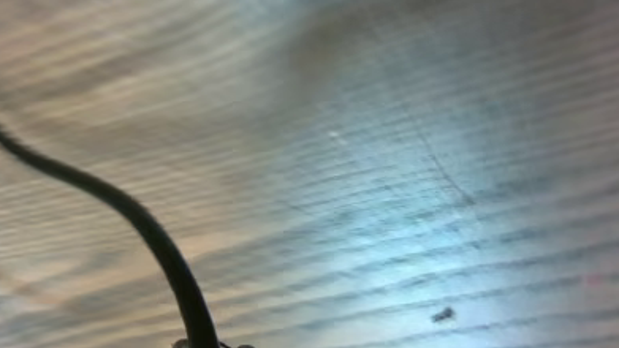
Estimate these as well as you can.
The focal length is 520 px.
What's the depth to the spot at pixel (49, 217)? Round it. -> The distance between the lens and the spot at pixel (49, 217) is 6 inches.
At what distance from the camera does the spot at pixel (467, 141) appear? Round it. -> The distance from the camera to the spot at pixel (467, 141) is 5 inches.
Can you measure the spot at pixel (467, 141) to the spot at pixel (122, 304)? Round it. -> The vector from the spot at pixel (467, 141) to the spot at pixel (122, 304) has a length of 5 inches.
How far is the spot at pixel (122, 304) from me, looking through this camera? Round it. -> The camera depth at the spot at pixel (122, 304) is 7 inches.
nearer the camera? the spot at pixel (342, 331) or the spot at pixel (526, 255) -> Comparing the spot at pixel (342, 331) with the spot at pixel (526, 255), the nearer to the camera is the spot at pixel (526, 255).
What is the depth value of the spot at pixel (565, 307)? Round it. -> The camera's distance to the spot at pixel (565, 307) comes out to 6 inches.
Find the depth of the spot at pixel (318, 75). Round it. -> The camera's distance to the spot at pixel (318, 75) comes out to 5 inches.
